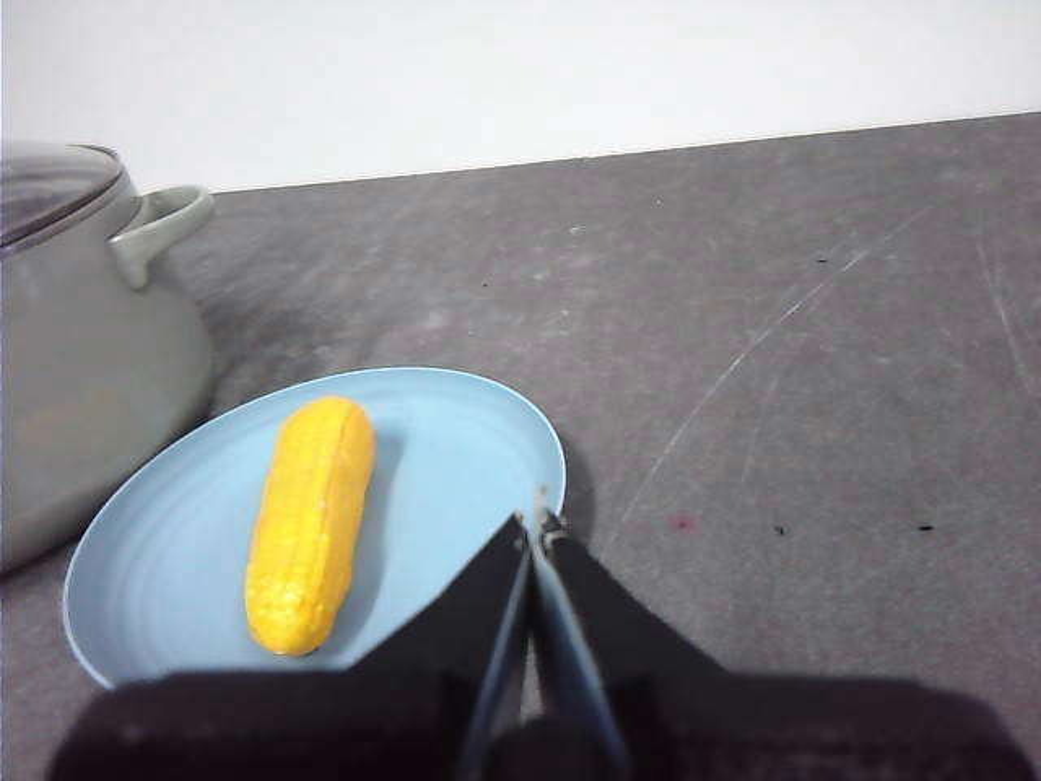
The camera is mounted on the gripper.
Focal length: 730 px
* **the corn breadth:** 1.5 inches.
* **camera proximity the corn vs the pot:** The corn.
